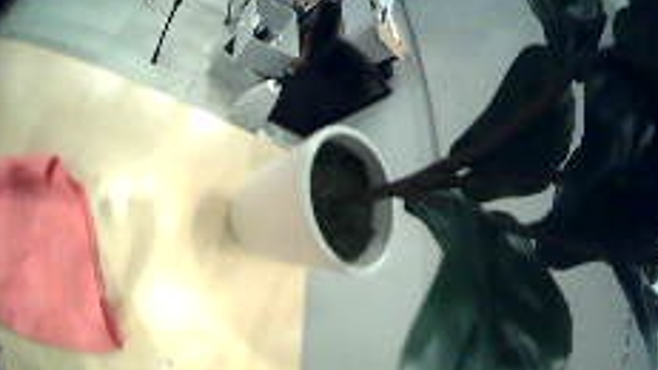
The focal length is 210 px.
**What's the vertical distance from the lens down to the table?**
14.4 inches.

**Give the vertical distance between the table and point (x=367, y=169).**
7.3 inches.

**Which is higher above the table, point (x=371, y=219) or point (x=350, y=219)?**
Point (x=371, y=219).

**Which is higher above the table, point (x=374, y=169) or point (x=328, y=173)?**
Point (x=374, y=169).

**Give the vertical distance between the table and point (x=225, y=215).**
0.0 inches.

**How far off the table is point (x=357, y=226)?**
6.2 inches.

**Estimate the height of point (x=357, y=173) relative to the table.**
6.8 inches.

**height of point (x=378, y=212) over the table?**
7.4 inches.

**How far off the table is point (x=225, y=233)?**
0.0 inches.

